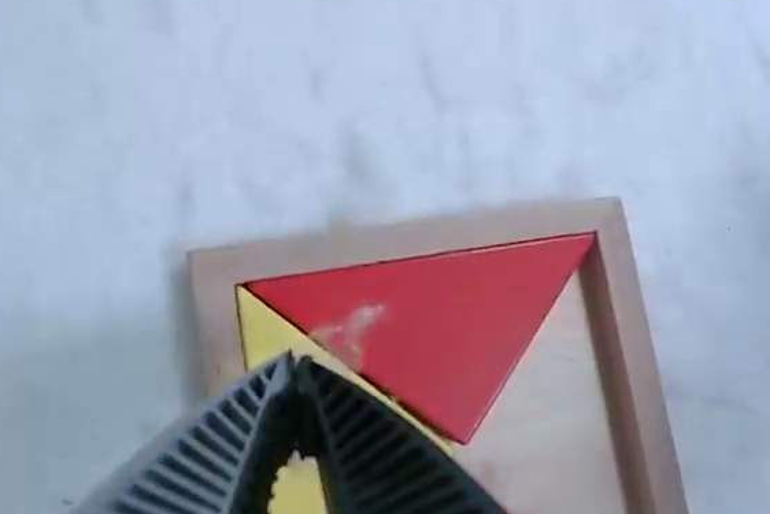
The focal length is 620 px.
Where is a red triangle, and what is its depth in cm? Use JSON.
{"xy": [433, 326], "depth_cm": 15.0}
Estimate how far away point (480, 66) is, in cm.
17.3
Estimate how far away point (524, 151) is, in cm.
17.2
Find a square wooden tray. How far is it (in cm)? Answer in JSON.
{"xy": [573, 450], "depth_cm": 15.8}
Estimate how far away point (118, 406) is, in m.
0.14
